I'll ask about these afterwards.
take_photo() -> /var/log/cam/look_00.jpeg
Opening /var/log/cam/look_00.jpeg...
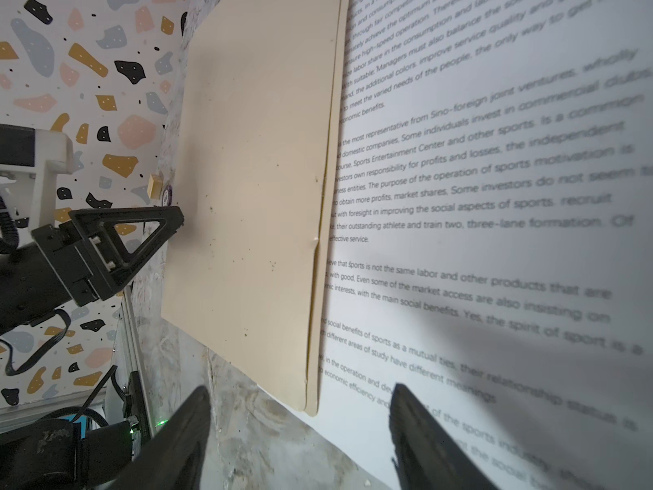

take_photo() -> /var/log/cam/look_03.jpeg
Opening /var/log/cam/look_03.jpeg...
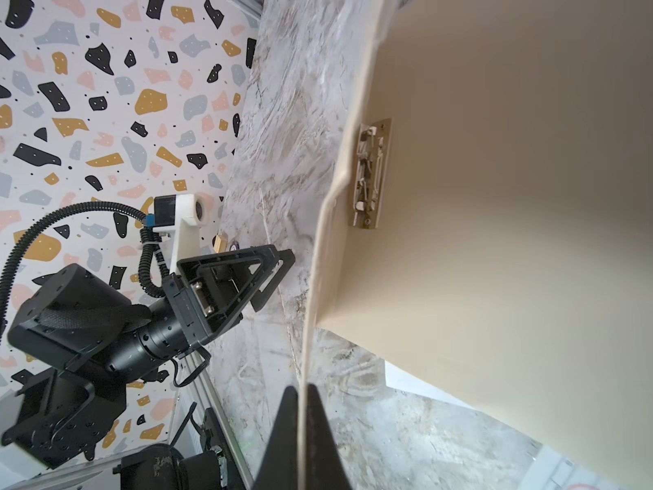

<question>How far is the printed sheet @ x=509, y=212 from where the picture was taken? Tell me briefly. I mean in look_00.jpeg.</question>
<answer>The printed sheet @ x=509, y=212 sits about 101 mm away.</answer>
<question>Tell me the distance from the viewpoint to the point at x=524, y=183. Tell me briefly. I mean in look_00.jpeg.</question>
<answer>It's roughly 99 mm from the lens.</answer>
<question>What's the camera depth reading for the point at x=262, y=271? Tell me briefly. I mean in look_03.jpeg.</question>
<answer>The point at x=262, y=271 sits about 229 mm away.</answer>
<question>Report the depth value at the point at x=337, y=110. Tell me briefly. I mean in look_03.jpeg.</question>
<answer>Its depth is about 327 mm.</answer>
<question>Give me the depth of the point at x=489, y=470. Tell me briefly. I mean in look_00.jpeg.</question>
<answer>Estimated at 98 mm.</answer>
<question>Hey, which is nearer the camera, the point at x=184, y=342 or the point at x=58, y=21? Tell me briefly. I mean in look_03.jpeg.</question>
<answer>The closer one is the point at x=184, y=342.</answer>
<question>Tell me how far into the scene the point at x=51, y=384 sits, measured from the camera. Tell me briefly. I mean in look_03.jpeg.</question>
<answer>239 mm or so.</answer>
